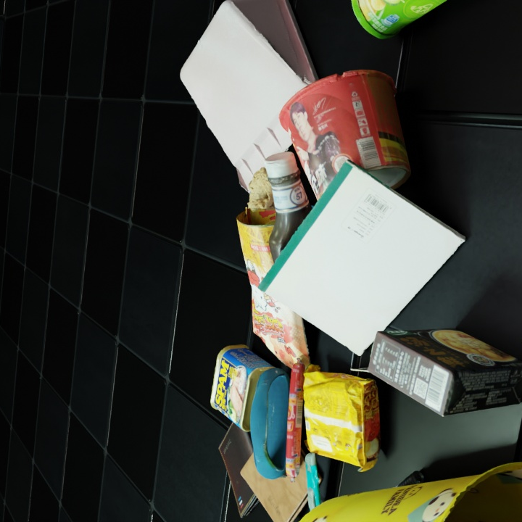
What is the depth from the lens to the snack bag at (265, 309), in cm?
88.6
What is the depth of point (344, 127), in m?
0.69
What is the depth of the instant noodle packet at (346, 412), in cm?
80.6
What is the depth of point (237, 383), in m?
0.93
